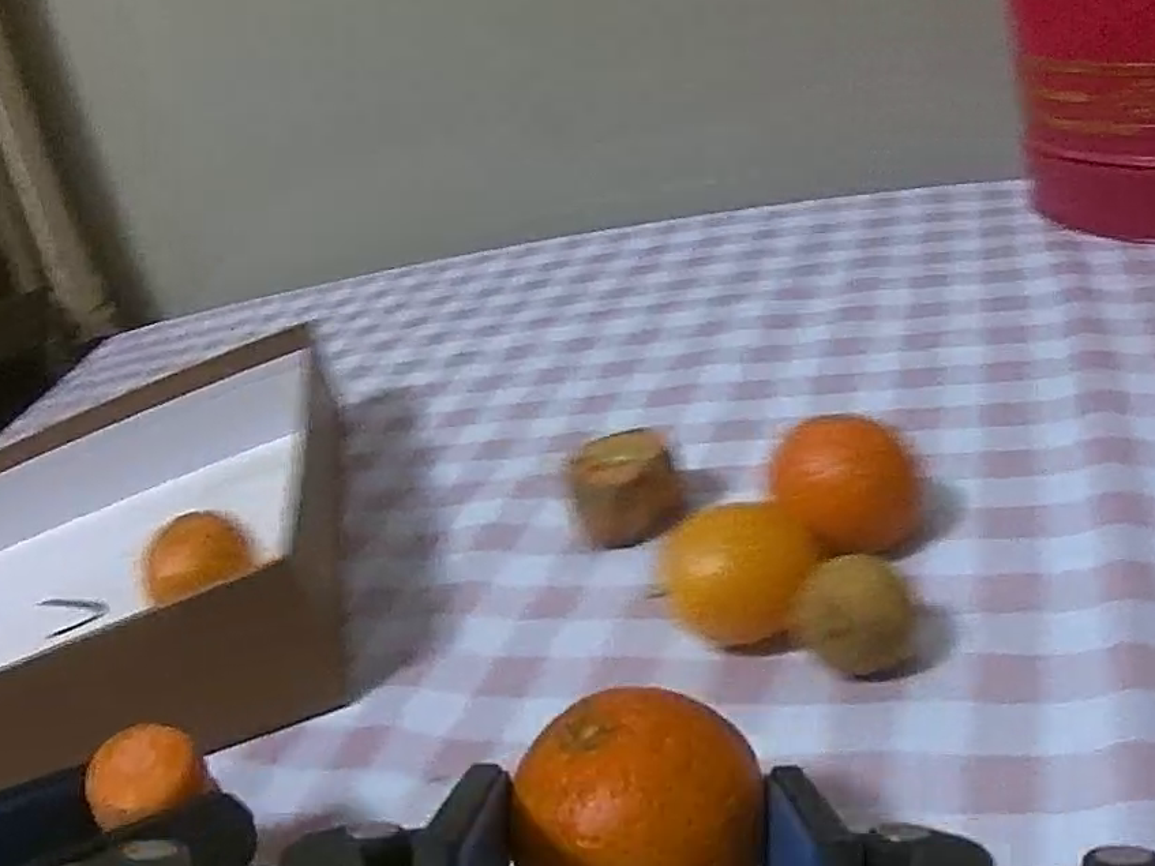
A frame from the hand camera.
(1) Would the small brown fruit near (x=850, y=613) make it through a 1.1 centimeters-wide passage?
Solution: nope
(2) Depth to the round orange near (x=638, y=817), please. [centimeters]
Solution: 12.5
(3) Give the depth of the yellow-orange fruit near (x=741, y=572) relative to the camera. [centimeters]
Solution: 22.1
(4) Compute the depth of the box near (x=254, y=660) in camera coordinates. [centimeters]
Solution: 24.1
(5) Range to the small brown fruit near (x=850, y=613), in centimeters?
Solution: 20.4
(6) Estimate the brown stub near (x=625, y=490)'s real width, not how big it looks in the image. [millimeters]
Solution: 32
